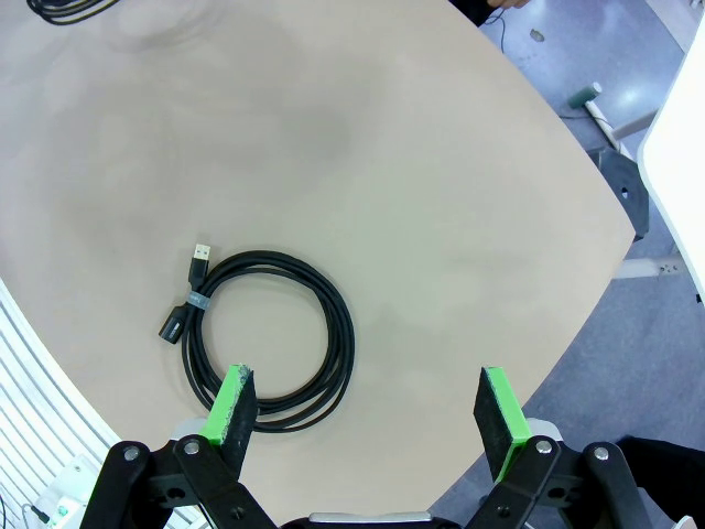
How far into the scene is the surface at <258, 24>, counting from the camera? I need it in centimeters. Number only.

36.2

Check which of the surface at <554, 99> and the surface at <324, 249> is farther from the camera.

surface at <554, 99>

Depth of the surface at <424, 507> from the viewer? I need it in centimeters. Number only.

36.3

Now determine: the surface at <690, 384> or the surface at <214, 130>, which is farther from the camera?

surface at <690, 384>

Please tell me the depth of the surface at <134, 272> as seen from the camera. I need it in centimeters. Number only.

32.5

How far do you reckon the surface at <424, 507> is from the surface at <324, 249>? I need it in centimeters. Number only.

28.4

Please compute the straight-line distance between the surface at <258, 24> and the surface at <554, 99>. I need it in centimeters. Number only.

159.7

